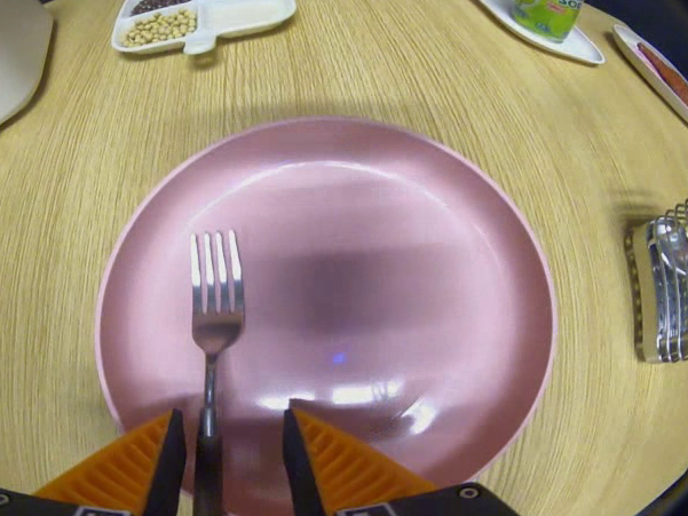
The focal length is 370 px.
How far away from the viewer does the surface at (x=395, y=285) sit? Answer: around 7.0 inches
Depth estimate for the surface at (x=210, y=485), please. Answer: around 4.4 inches
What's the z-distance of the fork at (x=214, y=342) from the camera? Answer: around 6.2 inches
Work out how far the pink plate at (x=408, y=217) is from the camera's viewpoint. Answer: around 7.3 inches
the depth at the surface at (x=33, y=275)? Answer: around 6.7 inches
